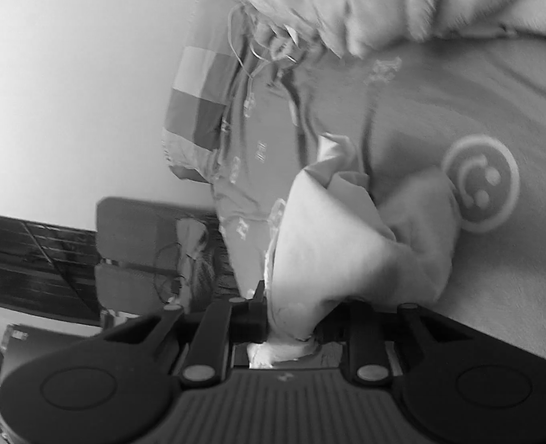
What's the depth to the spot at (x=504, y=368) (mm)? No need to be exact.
46 mm
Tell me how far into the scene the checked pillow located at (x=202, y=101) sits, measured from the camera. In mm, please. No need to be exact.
916 mm
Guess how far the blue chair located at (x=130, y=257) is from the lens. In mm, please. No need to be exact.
1431 mm
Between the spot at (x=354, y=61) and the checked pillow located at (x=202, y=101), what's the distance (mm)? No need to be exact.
708 mm
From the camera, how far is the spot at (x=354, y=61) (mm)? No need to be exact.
328 mm
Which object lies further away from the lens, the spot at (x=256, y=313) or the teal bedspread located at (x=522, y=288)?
the teal bedspread located at (x=522, y=288)
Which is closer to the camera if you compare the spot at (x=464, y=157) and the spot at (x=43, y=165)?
the spot at (x=464, y=157)
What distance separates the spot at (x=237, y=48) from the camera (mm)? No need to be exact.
830 mm
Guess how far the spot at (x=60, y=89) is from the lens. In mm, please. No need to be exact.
966 mm
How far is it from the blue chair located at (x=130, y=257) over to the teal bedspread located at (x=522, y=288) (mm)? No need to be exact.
1591 mm
